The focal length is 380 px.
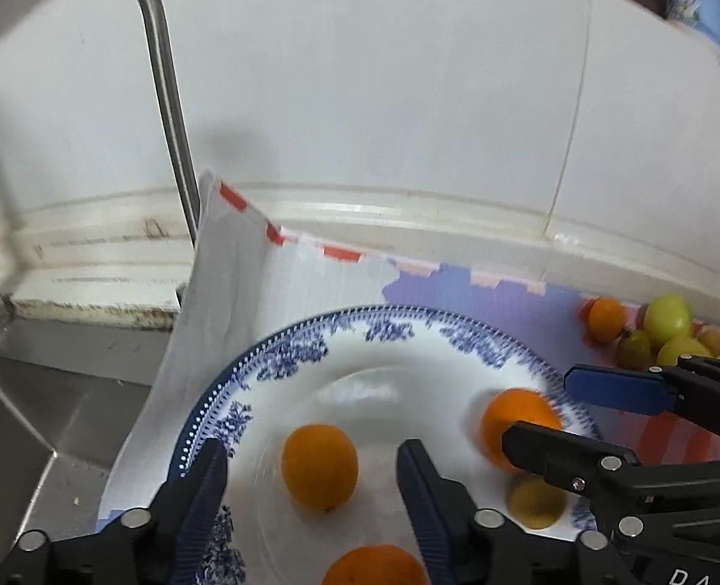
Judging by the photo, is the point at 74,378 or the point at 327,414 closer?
the point at 327,414

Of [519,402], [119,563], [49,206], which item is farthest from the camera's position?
[49,206]

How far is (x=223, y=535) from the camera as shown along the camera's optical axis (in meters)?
0.12

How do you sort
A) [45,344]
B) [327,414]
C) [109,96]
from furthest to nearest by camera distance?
[45,344], [109,96], [327,414]

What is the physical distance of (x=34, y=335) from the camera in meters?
0.24

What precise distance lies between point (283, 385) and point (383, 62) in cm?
20.1

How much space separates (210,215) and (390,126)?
131mm

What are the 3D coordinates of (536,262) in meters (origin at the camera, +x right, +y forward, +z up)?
(0.135, 0.264, 0.026)

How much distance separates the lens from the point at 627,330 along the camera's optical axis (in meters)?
0.23

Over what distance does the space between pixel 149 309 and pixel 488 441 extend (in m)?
0.24

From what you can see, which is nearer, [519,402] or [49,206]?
[519,402]

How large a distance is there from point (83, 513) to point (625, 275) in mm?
422

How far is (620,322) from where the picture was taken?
0.23 meters

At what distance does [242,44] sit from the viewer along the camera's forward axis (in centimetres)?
19.4

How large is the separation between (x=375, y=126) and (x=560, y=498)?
234 millimetres

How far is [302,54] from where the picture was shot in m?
0.20

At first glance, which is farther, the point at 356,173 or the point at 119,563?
the point at 356,173

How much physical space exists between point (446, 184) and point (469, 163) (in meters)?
0.02

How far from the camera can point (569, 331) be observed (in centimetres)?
24.5

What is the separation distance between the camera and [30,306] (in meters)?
0.25

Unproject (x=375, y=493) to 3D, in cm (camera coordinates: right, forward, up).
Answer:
(0.9, 15.1, -8.9)

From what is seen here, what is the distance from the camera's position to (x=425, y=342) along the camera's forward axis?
0.716 ft

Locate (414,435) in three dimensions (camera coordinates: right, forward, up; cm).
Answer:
(2.9, 17.6, -7.0)
